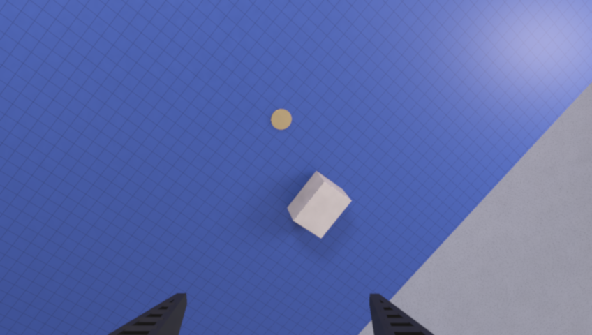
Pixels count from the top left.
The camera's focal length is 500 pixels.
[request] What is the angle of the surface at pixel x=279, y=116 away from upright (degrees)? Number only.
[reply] 90
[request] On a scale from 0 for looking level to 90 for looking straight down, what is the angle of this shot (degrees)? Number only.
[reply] 67
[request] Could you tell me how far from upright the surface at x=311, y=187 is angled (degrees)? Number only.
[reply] 0
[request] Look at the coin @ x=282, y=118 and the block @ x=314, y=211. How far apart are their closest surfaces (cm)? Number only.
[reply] 6
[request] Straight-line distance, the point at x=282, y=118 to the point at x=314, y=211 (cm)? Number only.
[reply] 10
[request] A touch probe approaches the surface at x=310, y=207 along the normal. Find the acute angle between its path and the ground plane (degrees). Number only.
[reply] 89
